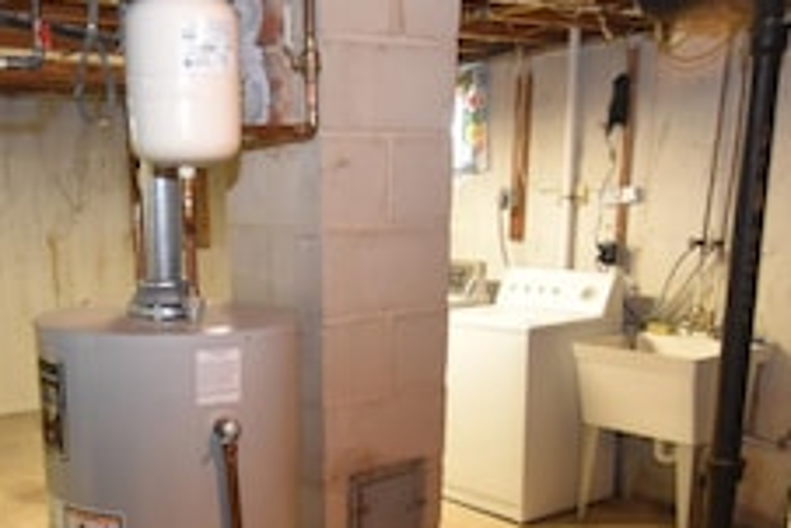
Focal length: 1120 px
Input: Determine whether the white pvc pipe at (x=572, y=148) is narrower than 0.2 feet. Format: JSON
Output: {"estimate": true}
Input: which is nearer, the drain pipe at (x=743, y=284) or the concrete block column
Format: JSON
Output: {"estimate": "concrete block column"}
Input: Say how far the concrete block column at (x=362, y=267) is from the drain pipe at (x=743, y=284). Use feet. Format: JSON
Output: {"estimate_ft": 4.5}
Input: How long would the white pvc pipe at (x=572, y=148) be if I held it up to a ruler? Use feet. Format: JSON
Output: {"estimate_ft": 3.4}
Input: Report the depth value at the white pvc pipe at (x=572, y=148). Use feet. Format: JSON
Output: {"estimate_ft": 16.3}
